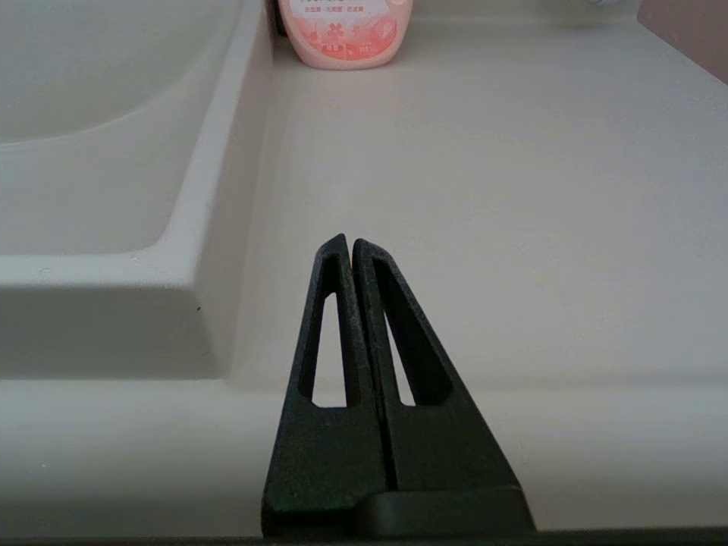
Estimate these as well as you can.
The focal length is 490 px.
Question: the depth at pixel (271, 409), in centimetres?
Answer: 19.2

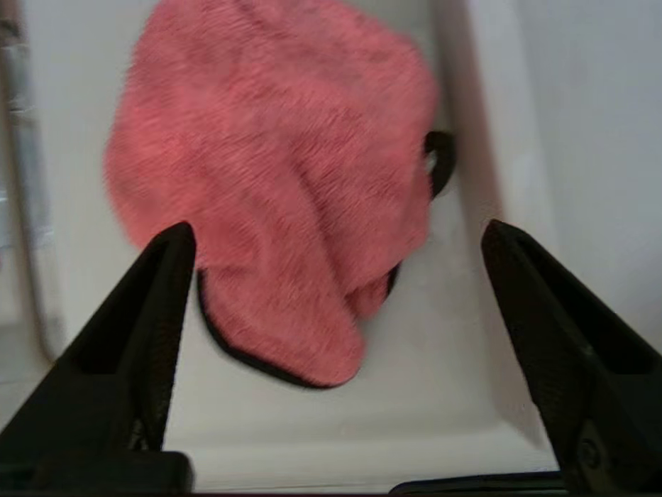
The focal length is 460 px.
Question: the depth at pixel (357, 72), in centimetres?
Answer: 15.9

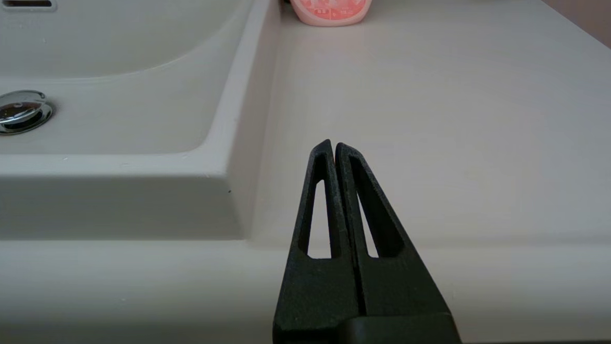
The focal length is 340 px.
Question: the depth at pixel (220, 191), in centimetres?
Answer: 18.0

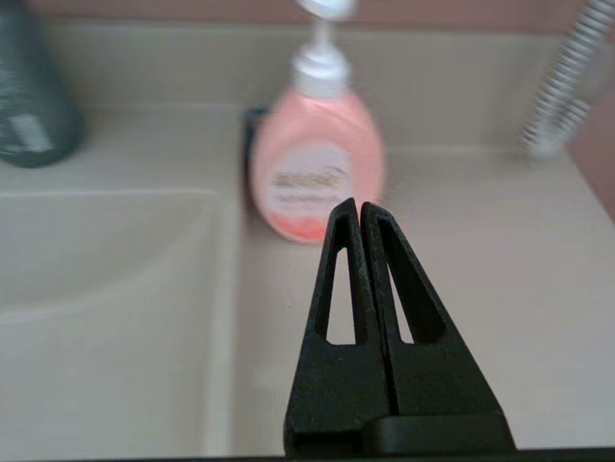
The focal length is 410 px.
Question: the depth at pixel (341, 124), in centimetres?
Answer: 28.8

